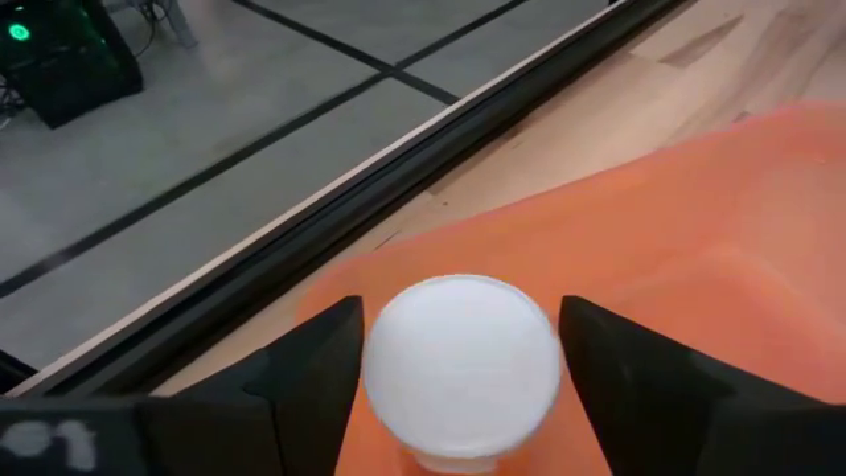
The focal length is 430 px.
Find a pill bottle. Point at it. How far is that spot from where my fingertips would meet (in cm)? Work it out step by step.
Where the fingertips would meet: pixel (466, 317), depth ≈ 11.0 cm
Pill bottle: pixel (460, 364), depth ≈ 9.3 cm
Ahead = object depth - fingertip depth = 9.3 - 11.0 = -1.7 cm
Right of the fingertips ≈ -0.3 cm
Down from the fingertips ≈ 0.7 cm
Straight-line distance = √(ahead² + right² + down²) = √((-1.7)² + (-0.3)² + 0.7²) = 1.9 cm
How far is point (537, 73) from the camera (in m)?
0.28
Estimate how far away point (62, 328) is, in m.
1.33
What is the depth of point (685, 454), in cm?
6.1
